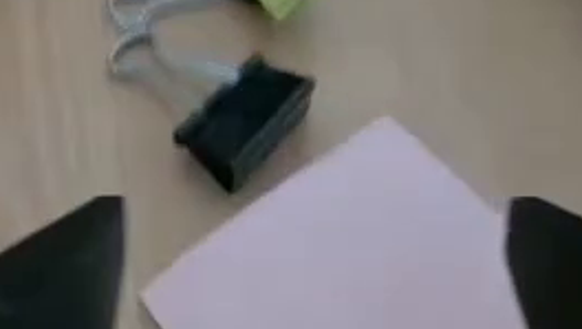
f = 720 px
### Give me the range from the camera to pixel (276, 3). In m, please. Answer in JSON.
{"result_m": 0.190}

### From the camera, how far is pixel (435, 18) (m)? Answer in JSON.
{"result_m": 0.210}

### Relative to the camera, is pixel (245, 5) nearer than pixel (281, 272)? Answer in JSON.
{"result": false}

